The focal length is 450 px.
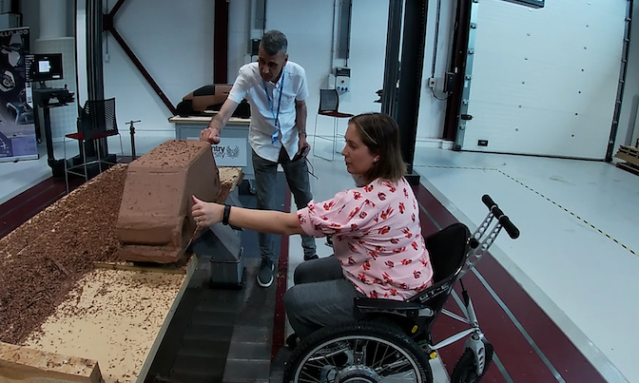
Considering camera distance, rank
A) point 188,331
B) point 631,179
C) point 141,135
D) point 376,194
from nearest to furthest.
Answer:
point 376,194, point 188,331, point 631,179, point 141,135

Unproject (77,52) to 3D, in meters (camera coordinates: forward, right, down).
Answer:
(4.79, -2.57, -1.48)

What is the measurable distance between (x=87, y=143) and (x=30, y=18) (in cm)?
324

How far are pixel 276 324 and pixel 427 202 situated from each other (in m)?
2.54

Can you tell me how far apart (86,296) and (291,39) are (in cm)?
600

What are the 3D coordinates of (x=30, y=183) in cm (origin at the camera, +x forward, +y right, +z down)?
(461, -293, -8)

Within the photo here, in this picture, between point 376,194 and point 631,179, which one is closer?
point 376,194

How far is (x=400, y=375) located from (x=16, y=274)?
5.37 ft

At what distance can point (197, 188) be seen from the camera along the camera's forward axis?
76.9 inches

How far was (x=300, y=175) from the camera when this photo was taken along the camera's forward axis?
9.03 ft

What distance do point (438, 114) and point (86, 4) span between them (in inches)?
200

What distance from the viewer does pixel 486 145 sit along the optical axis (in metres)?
7.04

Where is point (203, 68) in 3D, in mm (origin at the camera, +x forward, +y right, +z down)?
(6969, -1792, -1907)

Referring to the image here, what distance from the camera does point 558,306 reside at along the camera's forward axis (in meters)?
2.76

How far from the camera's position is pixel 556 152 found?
23.1 feet

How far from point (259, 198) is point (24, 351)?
68.2 inches

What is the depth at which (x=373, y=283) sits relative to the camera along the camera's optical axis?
5.35 ft

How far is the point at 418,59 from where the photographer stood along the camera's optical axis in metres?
4.71

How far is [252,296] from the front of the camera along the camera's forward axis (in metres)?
2.67

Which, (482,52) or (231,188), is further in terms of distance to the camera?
(482,52)

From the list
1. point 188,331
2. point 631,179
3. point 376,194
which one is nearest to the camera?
point 376,194

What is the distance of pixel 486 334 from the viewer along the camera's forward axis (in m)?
2.48

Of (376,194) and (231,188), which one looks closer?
(376,194)
